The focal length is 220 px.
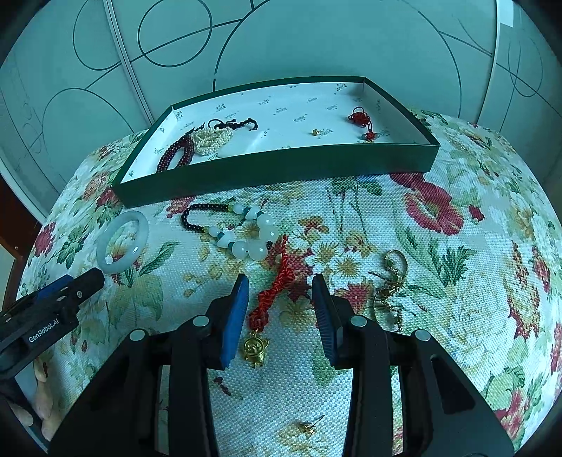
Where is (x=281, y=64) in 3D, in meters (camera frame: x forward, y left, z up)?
(0.284, 0.000, 0.267)

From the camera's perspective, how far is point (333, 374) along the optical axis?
0.10m

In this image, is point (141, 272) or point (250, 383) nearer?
point (250, 383)

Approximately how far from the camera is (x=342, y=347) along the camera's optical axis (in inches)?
2.64

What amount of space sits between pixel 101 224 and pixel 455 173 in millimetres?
412

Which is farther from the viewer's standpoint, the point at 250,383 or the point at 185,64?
the point at 185,64

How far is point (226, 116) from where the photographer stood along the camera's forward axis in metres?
0.29

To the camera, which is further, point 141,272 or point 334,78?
point 334,78

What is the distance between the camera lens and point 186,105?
0.973ft

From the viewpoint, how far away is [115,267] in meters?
0.15

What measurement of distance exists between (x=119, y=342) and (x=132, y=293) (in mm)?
44

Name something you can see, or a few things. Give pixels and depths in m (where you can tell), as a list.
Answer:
- gold charm (255, 348): 0.108 m
- floral cloth (457, 281): 0.115 m
- red knot charm (360, 118): 0.229 m
- green box (281, 165): 0.172 m
- small gold earring (309, 426)

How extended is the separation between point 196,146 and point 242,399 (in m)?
0.25

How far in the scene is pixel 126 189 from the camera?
17.4cm

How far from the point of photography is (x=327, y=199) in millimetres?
174

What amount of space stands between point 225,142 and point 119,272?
0.18m

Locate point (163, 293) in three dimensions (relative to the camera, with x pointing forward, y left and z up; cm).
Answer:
(13.9, 8.7, -4.9)

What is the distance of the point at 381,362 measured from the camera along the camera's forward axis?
0.05 m
